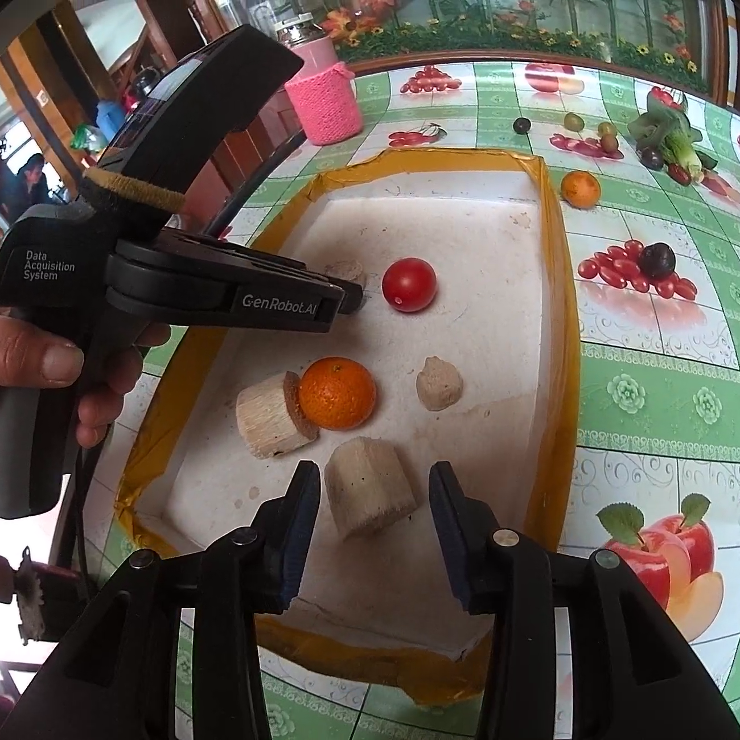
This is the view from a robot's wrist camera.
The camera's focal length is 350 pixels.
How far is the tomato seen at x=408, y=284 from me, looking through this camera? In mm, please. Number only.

179

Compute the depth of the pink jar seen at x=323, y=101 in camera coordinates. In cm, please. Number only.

31.4

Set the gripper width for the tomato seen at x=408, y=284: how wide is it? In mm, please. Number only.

30

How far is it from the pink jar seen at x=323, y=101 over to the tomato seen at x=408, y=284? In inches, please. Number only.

12.5

